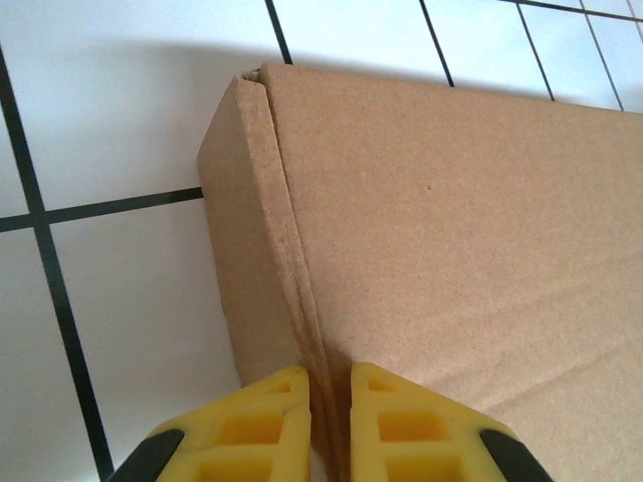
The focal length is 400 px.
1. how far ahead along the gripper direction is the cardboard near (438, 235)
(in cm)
That'd be 4.5cm.
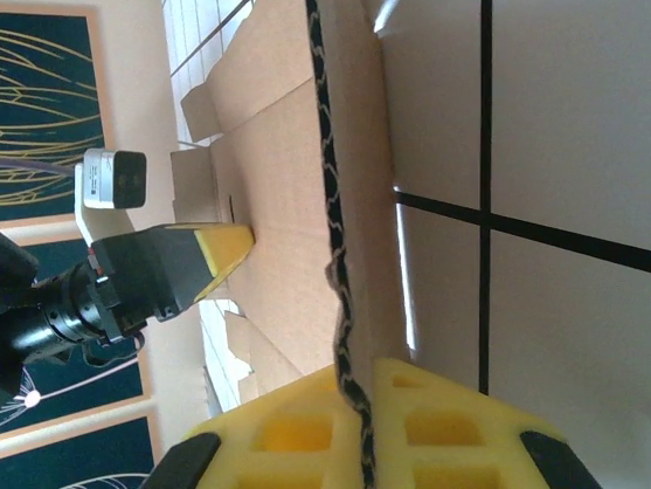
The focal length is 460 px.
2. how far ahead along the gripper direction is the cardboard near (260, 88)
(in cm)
That'd be 20.2cm.
